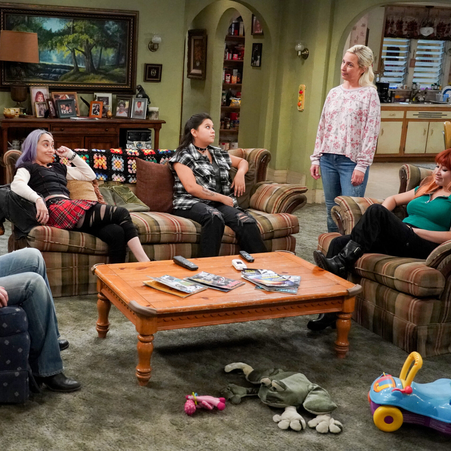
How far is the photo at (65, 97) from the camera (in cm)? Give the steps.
Edges: (51, 97), (77, 97)
Actual size ≈ 27.7 cm
Size in pixels = 77 - 51 = 26 px
Focal length ≈ 680 px
Distance from the camera = focal length × actual size / size in pixels = 680 × 27.7 / 26 = 724.5 cm
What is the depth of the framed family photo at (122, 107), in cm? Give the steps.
Edges: (123, 95), (123, 117)
Actual size ≈ 23.7 cm
Size in pixels = 117 - 95 = 22 px
Distance from the camera = focal length × actual size / size in pixels = 680 × 23.7 / 22 = 732.5 cm
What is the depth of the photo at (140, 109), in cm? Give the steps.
Edges: (140, 98), (137, 118)
Actual size ≈ 22.1 cm
Size in pixels = √((140 - 137)² + (118 - 98)²) = 20 px
Distance from the camera = focal length × actual size / size in pixels = 680 × 22.1 / 20 = 751.4 cm
